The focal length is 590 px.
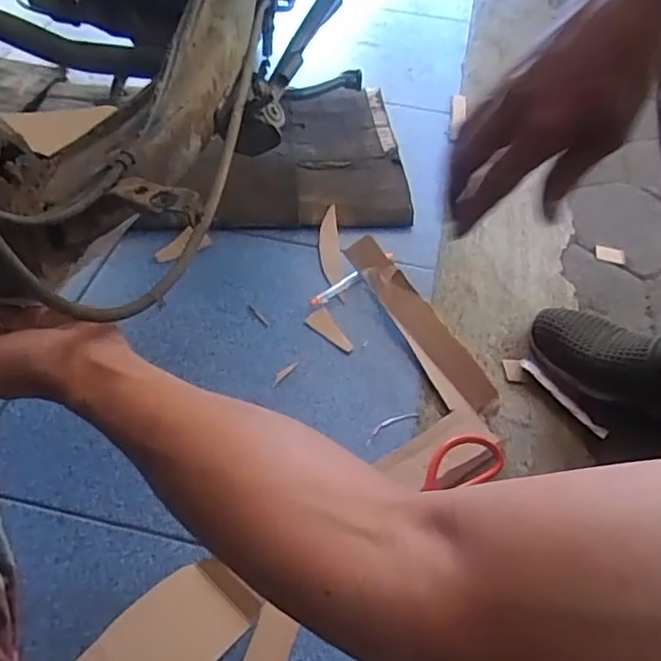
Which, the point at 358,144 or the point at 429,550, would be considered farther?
the point at 358,144

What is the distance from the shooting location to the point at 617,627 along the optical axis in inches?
5.96

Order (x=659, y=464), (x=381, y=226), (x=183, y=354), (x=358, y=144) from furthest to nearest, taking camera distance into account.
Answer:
(x=358, y=144), (x=381, y=226), (x=183, y=354), (x=659, y=464)

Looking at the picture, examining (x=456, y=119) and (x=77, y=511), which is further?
(x=456, y=119)

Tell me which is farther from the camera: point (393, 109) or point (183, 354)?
point (393, 109)

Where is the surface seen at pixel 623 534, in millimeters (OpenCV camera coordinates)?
(81, 56, 162)

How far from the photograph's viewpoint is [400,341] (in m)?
0.676

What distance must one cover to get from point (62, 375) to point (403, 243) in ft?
1.745

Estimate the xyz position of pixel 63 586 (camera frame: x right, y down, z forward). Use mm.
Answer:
(-217, 208, 477)

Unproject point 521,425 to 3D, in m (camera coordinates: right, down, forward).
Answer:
(0.207, 0.103, 0.639)

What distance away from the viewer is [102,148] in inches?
17.07

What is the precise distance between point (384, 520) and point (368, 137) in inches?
31.25

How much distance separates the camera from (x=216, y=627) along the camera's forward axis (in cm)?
45.4

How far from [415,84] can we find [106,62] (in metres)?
0.669

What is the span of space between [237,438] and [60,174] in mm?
247

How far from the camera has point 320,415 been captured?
59.9cm

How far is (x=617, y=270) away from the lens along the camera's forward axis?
82.7 centimetres

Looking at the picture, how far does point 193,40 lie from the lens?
0.503 metres

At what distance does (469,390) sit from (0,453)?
469mm

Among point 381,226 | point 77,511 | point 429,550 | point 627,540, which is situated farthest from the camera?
point 381,226

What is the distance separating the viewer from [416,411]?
2.002 ft

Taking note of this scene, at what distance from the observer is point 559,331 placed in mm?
687
